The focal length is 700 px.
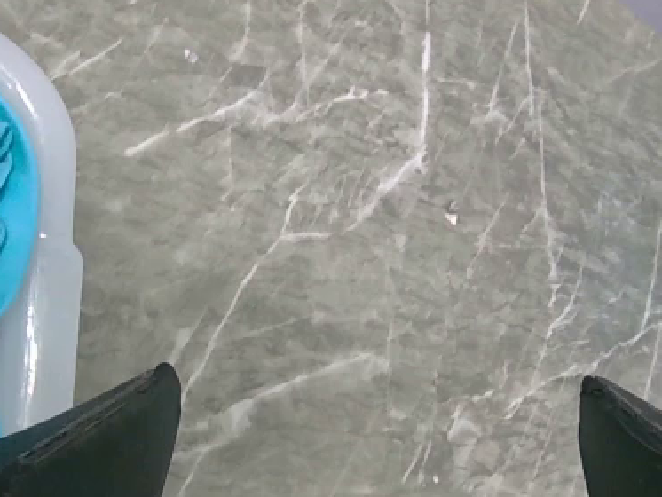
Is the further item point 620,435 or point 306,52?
point 306,52

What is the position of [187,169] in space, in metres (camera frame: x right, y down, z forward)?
(-0.068, -0.037, 0.346)

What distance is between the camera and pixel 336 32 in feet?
1.39

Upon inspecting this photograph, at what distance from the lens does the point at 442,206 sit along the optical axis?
0.43 metres

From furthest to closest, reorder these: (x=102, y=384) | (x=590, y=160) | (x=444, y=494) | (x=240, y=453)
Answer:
(x=590, y=160) → (x=444, y=494) → (x=240, y=453) → (x=102, y=384)

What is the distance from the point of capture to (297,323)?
1.160ft

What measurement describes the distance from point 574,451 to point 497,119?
231mm

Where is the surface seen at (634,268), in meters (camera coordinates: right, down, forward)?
(0.237, 0.015, 0.522)

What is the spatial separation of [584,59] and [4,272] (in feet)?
1.64

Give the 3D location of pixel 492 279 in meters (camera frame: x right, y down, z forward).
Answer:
(0.103, 0.020, 0.435)

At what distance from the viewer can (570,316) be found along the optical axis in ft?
1.53

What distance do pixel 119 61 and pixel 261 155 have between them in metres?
0.08

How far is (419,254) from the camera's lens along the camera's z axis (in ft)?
1.34

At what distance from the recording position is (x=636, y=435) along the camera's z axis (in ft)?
0.34

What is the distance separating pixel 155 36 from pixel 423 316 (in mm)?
202

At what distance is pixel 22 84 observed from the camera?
8.19 inches

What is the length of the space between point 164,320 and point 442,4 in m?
0.30

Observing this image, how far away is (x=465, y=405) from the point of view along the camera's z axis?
39.6 centimetres

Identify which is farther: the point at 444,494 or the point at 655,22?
the point at 655,22

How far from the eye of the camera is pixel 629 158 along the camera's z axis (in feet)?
1.82

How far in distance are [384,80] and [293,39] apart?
0.204ft

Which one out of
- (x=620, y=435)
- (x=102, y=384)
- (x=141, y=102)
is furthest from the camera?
(x=141, y=102)

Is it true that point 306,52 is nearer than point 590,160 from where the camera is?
Yes
